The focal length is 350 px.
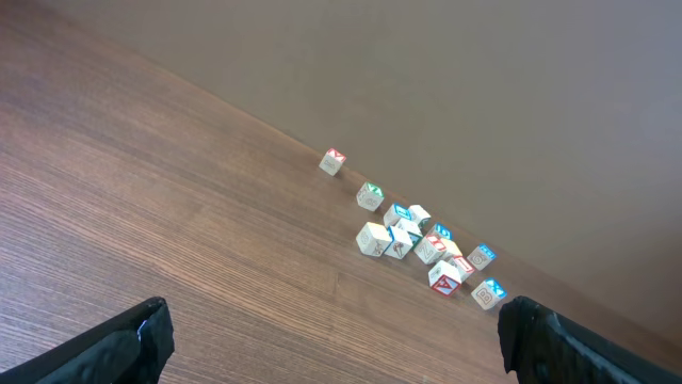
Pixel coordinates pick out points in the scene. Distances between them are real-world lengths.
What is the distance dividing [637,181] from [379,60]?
0.513 meters

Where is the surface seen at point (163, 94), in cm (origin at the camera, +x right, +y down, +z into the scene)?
(-25.7, -14.2, 49.7)

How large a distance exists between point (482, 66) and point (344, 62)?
0.218 m

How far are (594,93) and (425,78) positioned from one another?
27.1cm

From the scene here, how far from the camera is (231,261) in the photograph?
31.9 centimetres

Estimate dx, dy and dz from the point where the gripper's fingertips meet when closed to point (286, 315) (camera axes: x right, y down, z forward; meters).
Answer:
(-0.047, 0.073, 0.207)

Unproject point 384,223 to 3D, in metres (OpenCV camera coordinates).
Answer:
(0.065, 0.046, 0.528)

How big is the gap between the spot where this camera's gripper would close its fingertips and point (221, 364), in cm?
18.9

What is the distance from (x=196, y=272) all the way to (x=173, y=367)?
0.269 feet

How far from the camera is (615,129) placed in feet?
1.886

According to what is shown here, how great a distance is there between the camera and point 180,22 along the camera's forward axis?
0.544 m

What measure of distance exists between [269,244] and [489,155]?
0.439m

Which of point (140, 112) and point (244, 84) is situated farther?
point (244, 84)

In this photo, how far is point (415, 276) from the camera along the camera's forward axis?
45.7 centimetres

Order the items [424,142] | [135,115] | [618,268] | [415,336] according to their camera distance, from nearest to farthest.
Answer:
[415,336], [135,115], [424,142], [618,268]

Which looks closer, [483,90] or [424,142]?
[483,90]

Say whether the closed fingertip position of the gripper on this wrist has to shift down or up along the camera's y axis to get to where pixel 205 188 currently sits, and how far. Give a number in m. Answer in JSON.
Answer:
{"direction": "up", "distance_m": 0.039}

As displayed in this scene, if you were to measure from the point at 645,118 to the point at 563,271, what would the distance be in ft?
1.083

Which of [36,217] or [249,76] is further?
[249,76]

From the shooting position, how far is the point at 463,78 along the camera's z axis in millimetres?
554

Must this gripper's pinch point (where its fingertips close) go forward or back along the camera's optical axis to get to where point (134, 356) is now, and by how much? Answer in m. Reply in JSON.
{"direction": "back", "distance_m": 0.017}

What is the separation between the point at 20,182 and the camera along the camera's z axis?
0.888ft

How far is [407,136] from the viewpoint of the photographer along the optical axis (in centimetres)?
60.7

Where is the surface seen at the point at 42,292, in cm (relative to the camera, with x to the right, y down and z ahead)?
(-19.1, 6.4, 21.9)

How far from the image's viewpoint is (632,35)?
20.01 inches

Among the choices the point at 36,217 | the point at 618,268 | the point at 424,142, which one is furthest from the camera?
the point at 618,268

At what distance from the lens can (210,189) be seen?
1.254ft
